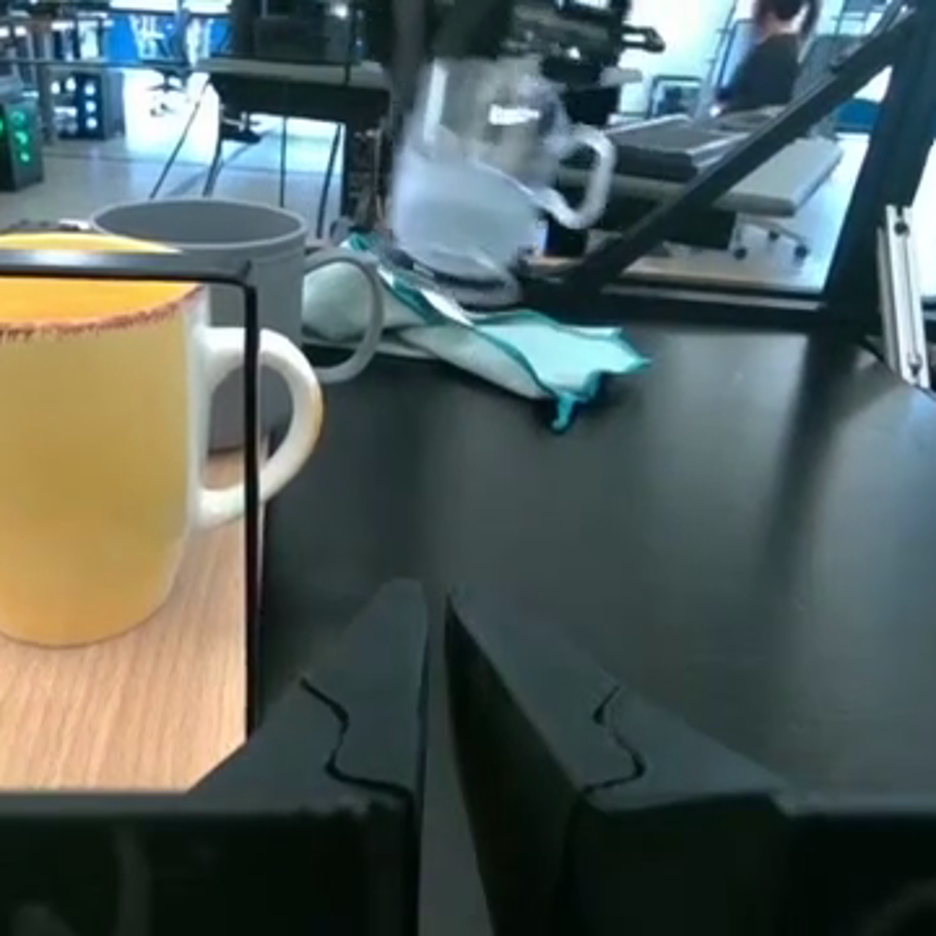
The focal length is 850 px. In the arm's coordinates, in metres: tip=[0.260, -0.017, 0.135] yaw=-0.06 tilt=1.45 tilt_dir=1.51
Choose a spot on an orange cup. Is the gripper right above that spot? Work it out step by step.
Orange cup: at (53, 443)
Spot straight below the gripper: below the picture
Gap right in the picture ≈ -0.083 m
Gap up in the picture ≈ 0.095 m
Picture right, in the arm's axes = (cos(yaw), sin(yaw)) = (cos(-0.06), sin(-0.06)) = (0.998, -0.060)
Picture up, in the arm's axes = (-sin(yaw), cos(yaw)) = (0.060, 0.998)
Move = gap right × picture right + gap up × picture up = -0.083 × (0.998, -0.060) + 0.095 × (0.060, 0.998) = (-0.077, 0.100) m
New position = tip + move = (0.260, -0.017) + (-0.077, 0.100) = (0.183, 0.083) m
Distance to move = √((-0.077)² + 0.100²) = 0.126 m
Lined up (within 0.02 m)? 0.126 ≥ 0.02, so no
